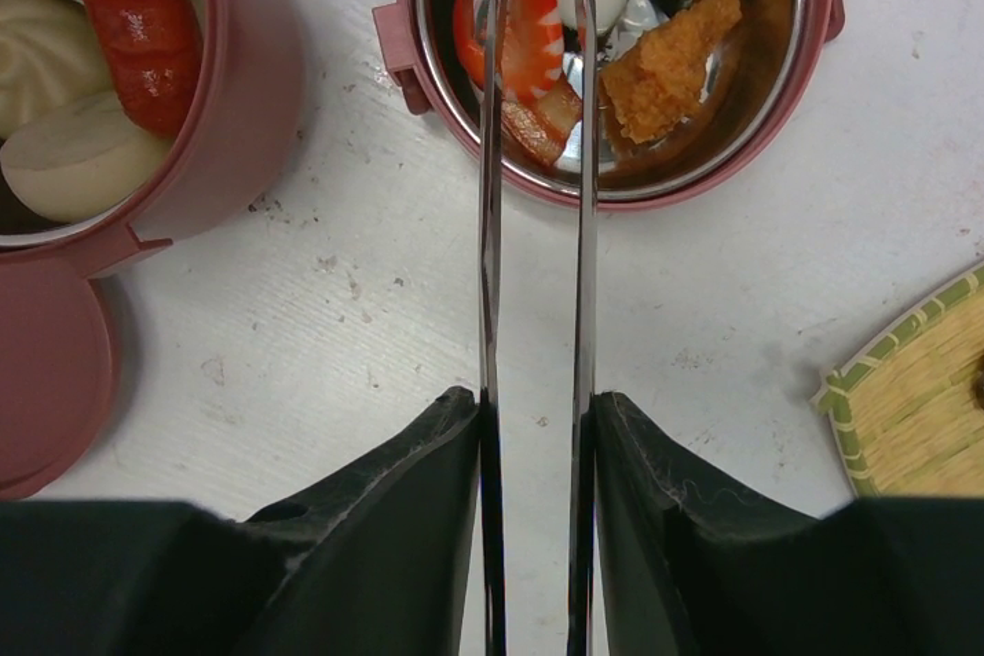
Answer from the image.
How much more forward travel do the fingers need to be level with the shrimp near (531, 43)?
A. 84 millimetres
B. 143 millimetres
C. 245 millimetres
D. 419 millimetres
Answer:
B
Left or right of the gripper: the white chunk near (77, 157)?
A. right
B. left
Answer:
B
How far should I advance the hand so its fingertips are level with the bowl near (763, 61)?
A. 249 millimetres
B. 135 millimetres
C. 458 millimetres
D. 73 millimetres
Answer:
B
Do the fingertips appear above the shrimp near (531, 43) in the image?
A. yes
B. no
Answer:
B
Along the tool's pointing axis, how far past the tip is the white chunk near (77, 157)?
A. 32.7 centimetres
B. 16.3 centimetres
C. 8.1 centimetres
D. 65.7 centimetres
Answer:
C
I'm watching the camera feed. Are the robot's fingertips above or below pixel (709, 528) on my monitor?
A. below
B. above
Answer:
B
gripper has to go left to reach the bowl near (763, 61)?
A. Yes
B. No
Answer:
B
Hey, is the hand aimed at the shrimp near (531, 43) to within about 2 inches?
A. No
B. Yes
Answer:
B
